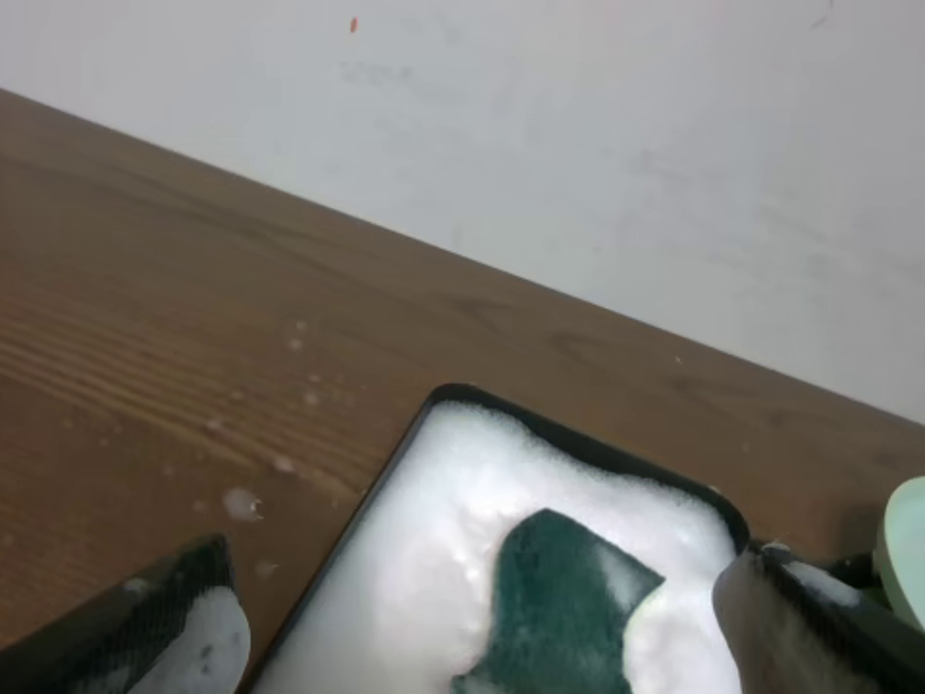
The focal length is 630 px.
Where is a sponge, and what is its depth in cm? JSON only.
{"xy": [563, 592], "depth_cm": 27.4}
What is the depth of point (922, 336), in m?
0.610
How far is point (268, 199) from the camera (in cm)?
59.1
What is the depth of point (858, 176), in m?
0.547
